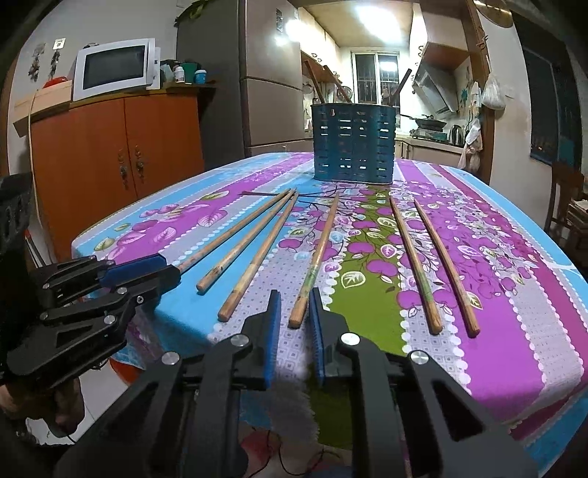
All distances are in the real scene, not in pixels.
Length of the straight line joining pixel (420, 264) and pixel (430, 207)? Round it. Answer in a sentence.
A straight line from pixel (420, 264) to pixel (430, 207) would be 16 centimeters long.
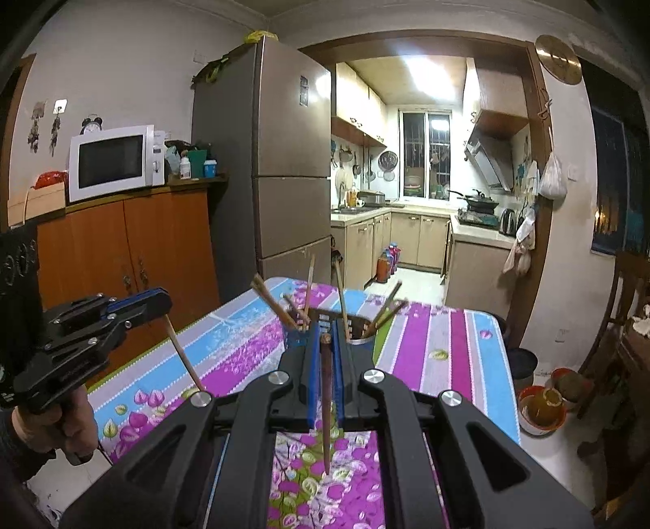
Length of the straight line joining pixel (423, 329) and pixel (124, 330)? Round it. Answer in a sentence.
A straight line from pixel (423, 329) to pixel (124, 330) would be 60 centimeters long.
